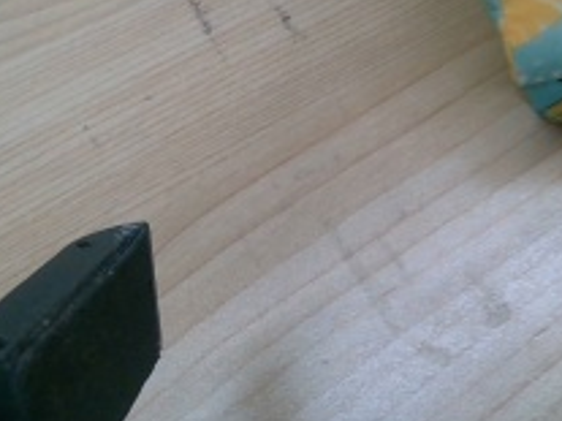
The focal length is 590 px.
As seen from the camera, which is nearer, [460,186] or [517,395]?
[517,395]

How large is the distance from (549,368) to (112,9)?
0.529 feet

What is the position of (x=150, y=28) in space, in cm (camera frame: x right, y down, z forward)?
(-3.9, -5.5, 18.3)

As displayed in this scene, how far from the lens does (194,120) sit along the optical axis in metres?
0.16

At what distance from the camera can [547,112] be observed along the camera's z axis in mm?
135

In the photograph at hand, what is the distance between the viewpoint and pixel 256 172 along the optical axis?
0.15m

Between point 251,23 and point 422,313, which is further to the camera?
point 251,23

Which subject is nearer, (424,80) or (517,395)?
(517,395)

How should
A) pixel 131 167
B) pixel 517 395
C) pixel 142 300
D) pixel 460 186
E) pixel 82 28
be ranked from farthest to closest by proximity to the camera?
pixel 82 28
pixel 131 167
pixel 460 186
pixel 517 395
pixel 142 300

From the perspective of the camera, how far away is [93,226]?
158mm

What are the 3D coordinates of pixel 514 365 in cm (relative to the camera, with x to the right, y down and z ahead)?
(4.9, 3.2, 11.8)

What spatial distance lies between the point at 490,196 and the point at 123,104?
4.10 inches

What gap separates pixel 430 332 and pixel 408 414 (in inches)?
0.70

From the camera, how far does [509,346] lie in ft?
0.39

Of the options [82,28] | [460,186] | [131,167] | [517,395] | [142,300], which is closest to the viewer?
[142,300]

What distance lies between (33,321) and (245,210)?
0.08m

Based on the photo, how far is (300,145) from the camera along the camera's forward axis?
0.15m

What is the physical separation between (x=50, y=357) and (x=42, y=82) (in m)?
0.14

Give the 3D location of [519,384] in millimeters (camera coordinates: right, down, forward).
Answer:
(49, 36, 116)

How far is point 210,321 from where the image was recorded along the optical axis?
138 millimetres

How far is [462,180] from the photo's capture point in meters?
0.14

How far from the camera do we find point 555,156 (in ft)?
0.44

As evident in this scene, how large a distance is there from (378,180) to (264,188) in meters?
0.03
